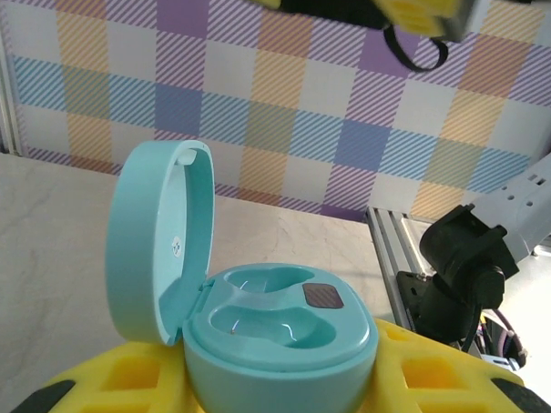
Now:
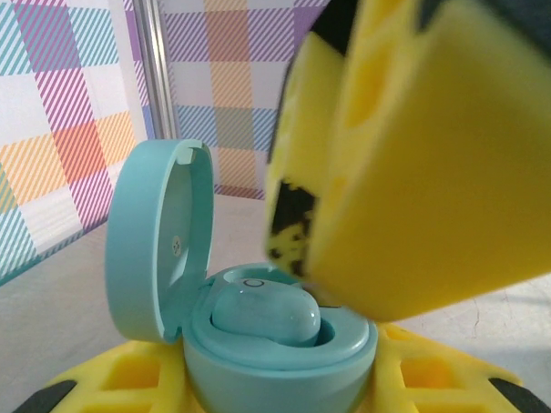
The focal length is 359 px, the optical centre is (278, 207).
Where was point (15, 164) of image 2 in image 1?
out of view
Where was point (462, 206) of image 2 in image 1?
out of view
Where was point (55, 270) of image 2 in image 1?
out of view
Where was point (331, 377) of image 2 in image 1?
moved
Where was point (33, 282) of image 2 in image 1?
out of view
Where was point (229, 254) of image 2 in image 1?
[66, 232]
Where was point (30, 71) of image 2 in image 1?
out of view
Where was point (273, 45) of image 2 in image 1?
[134, 8]
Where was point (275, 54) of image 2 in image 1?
[135, 17]
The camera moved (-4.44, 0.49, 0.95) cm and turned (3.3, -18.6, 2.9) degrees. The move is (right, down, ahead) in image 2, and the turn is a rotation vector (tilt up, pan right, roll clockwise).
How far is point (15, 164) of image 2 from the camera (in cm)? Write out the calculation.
In image 1: out of view, so can't triangulate
Depth ~ 50.8 cm
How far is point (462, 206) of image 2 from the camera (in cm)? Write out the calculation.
In image 1: out of view, so can't triangulate
Depth ~ 3.7 cm
